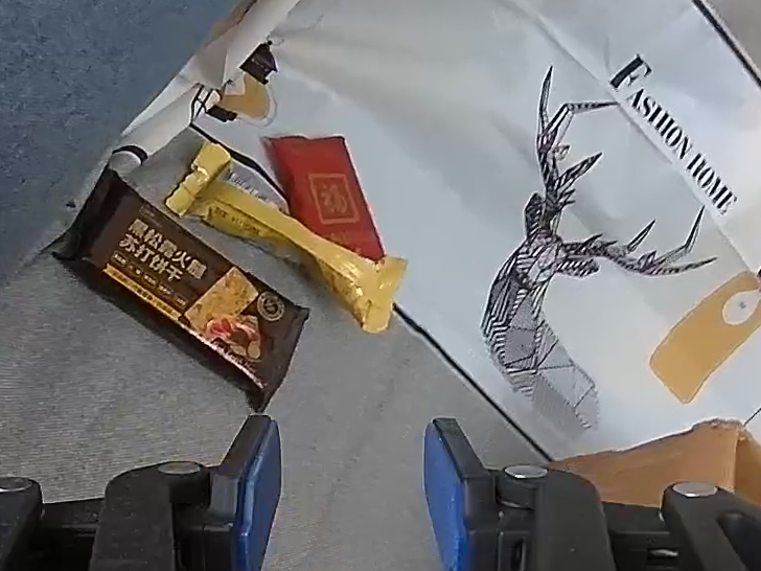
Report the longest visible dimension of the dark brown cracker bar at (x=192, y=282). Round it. 0.11 metres.
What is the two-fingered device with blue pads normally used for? It is used for grasping and picking up objects.
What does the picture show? A gripper with blue pads faces several packaged items lying on grey fabric and a white printed sheet with a deer drawing.
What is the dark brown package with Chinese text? A packet of crackers
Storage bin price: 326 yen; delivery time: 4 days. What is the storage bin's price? The storage bin's price is 326 yen.
